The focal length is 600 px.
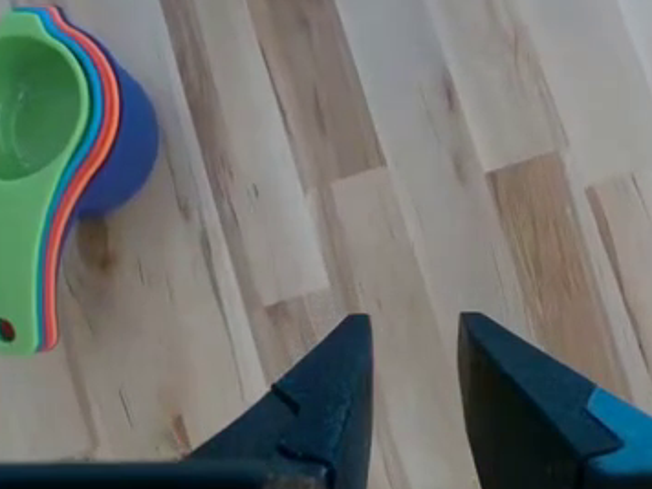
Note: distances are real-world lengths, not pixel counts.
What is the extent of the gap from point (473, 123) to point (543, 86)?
39mm

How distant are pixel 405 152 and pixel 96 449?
0.698 feet

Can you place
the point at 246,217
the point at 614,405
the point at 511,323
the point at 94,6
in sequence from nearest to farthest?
1. the point at 614,405
2. the point at 511,323
3. the point at 246,217
4. the point at 94,6

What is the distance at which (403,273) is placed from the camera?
0.29m

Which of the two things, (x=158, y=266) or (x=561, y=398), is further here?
(x=158, y=266)

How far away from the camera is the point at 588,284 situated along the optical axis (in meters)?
0.28

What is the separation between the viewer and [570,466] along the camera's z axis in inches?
2.39

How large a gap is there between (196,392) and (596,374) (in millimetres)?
193

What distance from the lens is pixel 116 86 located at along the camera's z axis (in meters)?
0.26

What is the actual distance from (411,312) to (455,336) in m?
0.02

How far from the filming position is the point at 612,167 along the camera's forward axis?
0.28 meters

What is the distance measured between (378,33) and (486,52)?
0.06 meters

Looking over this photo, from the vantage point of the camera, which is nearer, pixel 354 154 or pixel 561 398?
pixel 561 398

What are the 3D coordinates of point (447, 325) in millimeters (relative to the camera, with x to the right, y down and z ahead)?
(59, 39, 284)

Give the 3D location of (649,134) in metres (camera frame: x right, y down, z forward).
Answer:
(0.158, -0.054, 0.278)

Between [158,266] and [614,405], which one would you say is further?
[158,266]

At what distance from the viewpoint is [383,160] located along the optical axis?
0.965 ft

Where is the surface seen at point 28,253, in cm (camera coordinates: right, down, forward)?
(-11.9, 0.4, 24.6)

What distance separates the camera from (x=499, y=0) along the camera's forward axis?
0.29 meters

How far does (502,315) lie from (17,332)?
21.4 centimetres

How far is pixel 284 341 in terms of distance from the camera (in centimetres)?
29.3

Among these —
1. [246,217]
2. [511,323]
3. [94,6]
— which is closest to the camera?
[511,323]

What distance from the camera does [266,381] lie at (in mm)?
293
